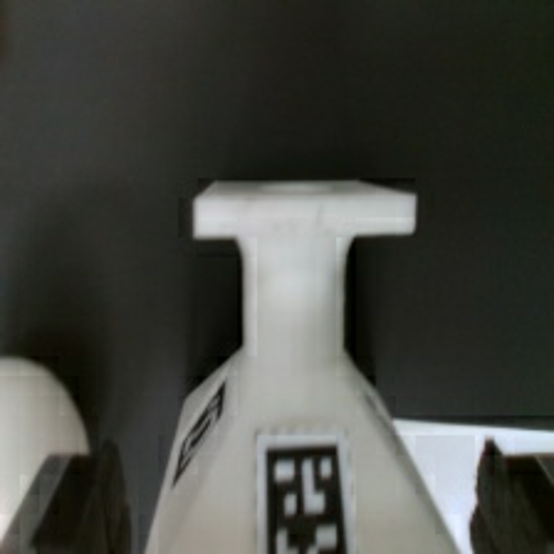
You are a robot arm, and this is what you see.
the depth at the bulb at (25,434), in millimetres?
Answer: 130 millimetres
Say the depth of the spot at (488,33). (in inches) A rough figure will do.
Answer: 6 inches
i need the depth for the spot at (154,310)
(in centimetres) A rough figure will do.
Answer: 16 centimetres
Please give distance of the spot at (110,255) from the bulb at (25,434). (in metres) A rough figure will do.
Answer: 0.05 metres
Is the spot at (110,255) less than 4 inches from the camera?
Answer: nope
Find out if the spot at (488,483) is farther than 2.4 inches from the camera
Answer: yep
